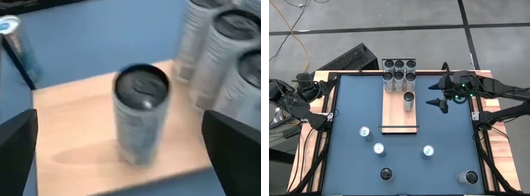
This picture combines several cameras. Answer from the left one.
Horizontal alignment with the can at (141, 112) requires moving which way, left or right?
right

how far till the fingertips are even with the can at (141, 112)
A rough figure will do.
10 cm

